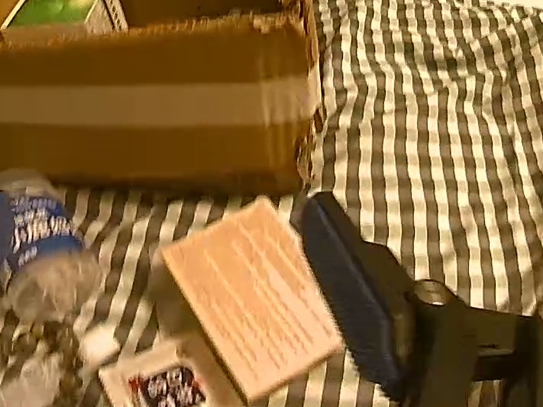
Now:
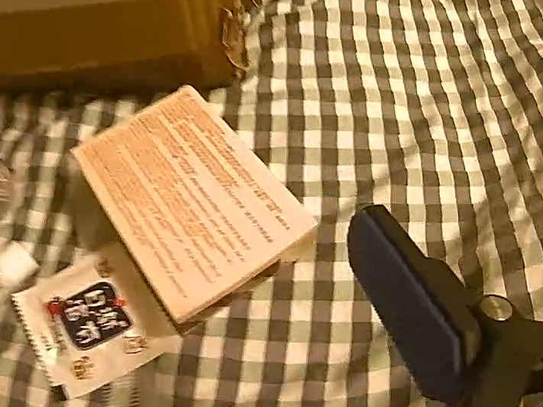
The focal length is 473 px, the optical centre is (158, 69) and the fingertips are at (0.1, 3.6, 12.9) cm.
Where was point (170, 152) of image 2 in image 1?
[248, 258]
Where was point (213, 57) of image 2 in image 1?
[286, 173]
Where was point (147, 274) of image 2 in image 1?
[224, 359]
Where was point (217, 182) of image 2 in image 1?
[287, 285]
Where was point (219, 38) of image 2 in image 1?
[294, 158]
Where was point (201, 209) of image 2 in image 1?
[273, 307]
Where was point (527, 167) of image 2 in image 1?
out of view
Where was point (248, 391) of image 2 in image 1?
out of view
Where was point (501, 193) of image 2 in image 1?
[520, 295]
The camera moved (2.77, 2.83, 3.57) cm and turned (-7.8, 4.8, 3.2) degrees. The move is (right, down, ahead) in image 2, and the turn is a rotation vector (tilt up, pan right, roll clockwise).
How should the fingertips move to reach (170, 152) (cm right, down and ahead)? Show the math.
Match in image 1: (248, 258)
Lens distortion: too large to triangulate
Estimated depth ≈ 22.4 cm
Right of the camera = (x − centre x) × depth / focal length = (170 − 158) × 22.4 / 473 = 0.6 cm
Down from the camera = (y − centre y) × depth / focal length = (152 − 69) × 22.4 / 473 = 3.9 cm
Offset = (right, down, depth) − fingertips = (0.6, 3.9, 22.4) − (0.1, 3.6, 12.9) = (0.5, 0.3, 9.5) cm
Is that point where the fingertips would close? no
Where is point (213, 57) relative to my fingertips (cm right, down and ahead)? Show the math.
Match in image 1: (286, 173)
Lens distortion: too large to triangulate
Estimated depth ≈ 26.0 cm
Right of the camera = (x − centre x) × depth / focal length = (213 − 158) × 26.0 / 473 = 3.0 cm
Down from the camera = (y − centre y) × depth / focal length = (57 − 69) × 26.0 / 473 = -0.7 cm
Offset = (right, down, depth) − fingertips = (3.0, -0.7, 26.0) − (0.1, 3.6, 12.9) = (2.9, -4.3, 13.1) cm
Is that point where the fingertips would close? no
